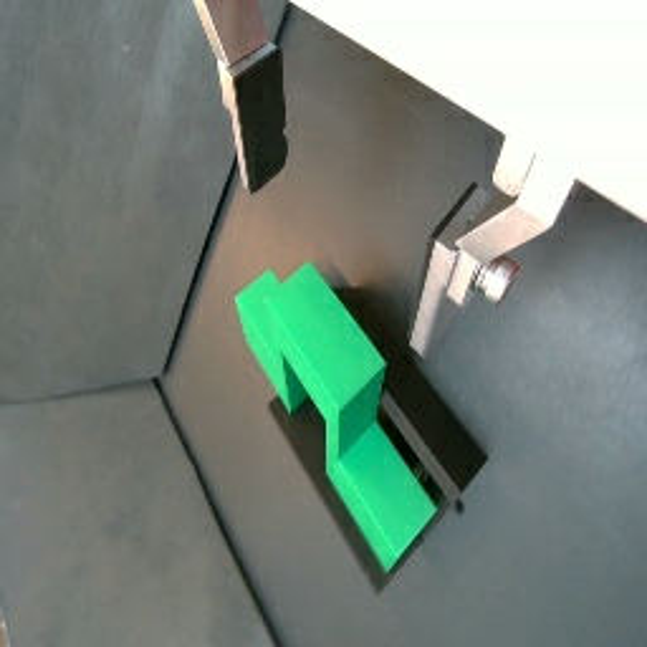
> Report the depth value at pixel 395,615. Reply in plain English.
It's 27.5cm away.
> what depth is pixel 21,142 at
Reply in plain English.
Close to 34.0cm.
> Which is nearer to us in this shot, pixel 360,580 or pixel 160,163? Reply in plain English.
Pixel 360,580 is closest.
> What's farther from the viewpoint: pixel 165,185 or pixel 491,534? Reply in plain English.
Probably pixel 165,185.
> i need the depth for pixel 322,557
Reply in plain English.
Approximately 31.4cm.
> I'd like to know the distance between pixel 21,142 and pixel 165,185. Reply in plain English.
They're about 12.4cm apart.
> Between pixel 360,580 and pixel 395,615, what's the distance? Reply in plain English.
About 3.1cm, straight-line.
